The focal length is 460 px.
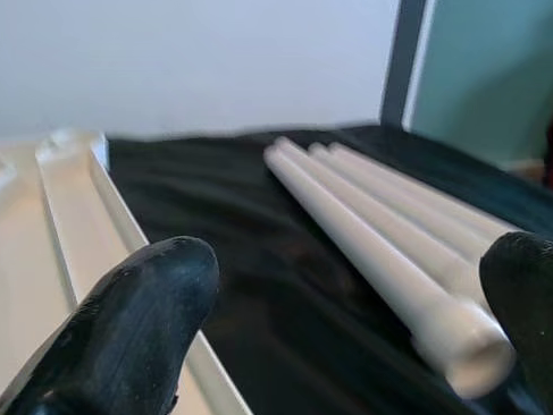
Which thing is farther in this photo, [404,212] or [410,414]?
[404,212]

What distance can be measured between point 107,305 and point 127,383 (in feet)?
0.038

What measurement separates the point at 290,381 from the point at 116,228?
181 mm

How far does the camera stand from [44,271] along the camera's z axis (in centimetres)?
29.7

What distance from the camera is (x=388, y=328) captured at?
0.900ft

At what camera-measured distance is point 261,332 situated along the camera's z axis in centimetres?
27.6

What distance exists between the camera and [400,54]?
92.4 centimetres

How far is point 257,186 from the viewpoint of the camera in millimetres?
500

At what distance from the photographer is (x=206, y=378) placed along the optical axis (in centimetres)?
20.7

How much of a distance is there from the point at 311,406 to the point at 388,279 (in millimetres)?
109

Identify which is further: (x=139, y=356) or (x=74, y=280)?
(x=74, y=280)

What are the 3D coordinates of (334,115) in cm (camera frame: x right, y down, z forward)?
(11.4, -18.0, 89.1)

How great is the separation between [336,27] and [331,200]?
0.527 metres

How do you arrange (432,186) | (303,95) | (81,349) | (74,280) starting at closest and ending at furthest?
(81,349) → (74,280) → (432,186) → (303,95)

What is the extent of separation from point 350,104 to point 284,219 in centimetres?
54.0

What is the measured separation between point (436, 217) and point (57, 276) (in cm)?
28.4

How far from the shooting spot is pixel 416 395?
8.91 inches

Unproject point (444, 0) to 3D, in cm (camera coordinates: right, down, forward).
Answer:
(34.6, -42.7, 92.8)

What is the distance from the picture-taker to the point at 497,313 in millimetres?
92

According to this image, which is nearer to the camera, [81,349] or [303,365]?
[81,349]

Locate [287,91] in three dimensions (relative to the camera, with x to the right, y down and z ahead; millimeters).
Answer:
(22, -210, 834)

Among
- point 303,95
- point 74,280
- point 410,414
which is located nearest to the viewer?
point 410,414

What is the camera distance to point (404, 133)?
2.556 ft
